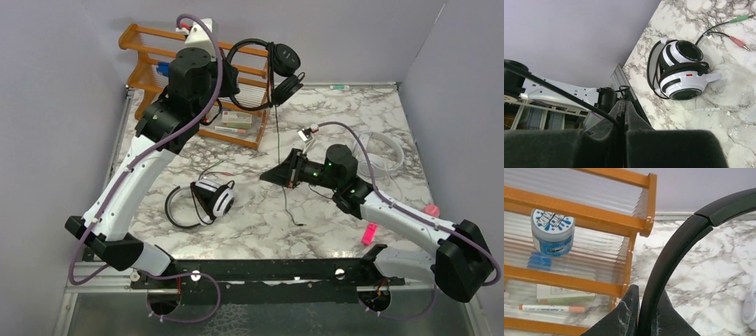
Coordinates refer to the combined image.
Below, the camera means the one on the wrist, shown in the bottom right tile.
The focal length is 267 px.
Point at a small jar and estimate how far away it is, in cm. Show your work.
Location: (552, 231)
Edge pixels: (531, 231), (573, 235)
Size in pixels = √((573 - 531)² + (235 - 231)²) = 42 px
Physical size ≈ 6.1 cm
Depth = focal length · physical size / size in pixels = 267 · 6.1 / 42 = 38.8 cm
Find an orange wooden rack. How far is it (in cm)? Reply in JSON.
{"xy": [583, 217], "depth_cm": 34.1}
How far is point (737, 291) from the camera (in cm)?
73.4
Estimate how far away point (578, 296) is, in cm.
53.0
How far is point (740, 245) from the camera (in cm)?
82.5
